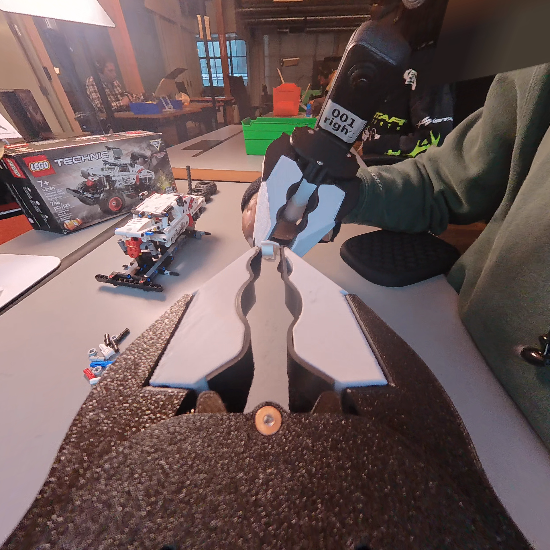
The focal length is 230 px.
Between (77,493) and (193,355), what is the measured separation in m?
0.035

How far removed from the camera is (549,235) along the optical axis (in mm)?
180

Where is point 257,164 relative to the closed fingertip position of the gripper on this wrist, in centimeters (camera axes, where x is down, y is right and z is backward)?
(-33.8, -5.7, -58.5)

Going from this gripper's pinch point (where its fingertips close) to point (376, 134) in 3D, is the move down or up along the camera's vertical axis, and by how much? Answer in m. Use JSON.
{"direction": "up", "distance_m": 0.550}

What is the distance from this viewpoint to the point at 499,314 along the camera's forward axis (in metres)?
0.218

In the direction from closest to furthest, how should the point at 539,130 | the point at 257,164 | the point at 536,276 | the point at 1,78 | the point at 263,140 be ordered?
the point at 536,276, the point at 539,130, the point at 257,164, the point at 263,140, the point at 1,78

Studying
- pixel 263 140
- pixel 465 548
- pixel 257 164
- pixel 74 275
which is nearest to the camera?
pixel 465 548

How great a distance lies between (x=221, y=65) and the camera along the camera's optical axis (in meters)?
4.500

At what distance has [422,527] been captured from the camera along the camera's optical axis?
1.52 inches

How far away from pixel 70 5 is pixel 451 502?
805 mm

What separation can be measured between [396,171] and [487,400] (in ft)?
1.008

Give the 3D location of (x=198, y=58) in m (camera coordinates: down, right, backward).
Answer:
(-3.948, -1.389, -4.215)

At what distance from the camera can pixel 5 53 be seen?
2.912 meters

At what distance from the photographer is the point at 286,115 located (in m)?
2.717

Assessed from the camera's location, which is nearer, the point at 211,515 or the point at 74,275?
the point at 211,515

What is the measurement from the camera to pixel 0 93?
1323 mm

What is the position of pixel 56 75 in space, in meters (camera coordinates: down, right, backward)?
(-2.867, -3.135, -3.316)

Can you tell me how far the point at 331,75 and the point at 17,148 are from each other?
5.266 meters

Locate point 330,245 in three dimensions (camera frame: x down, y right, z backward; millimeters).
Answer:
(-52, 100, -417)

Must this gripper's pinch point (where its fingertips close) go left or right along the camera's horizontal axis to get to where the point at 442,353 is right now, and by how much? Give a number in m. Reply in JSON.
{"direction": "right", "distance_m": 0.178}

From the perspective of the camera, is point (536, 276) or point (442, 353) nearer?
point (536, 276)

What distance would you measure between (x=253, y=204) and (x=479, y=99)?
110.7 cm

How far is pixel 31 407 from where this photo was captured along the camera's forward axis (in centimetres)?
20.4

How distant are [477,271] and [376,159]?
30.78 inches

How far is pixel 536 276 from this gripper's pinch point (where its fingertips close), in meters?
0.213

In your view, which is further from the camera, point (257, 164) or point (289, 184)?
point (257, 164)

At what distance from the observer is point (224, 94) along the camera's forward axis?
4.441 meters
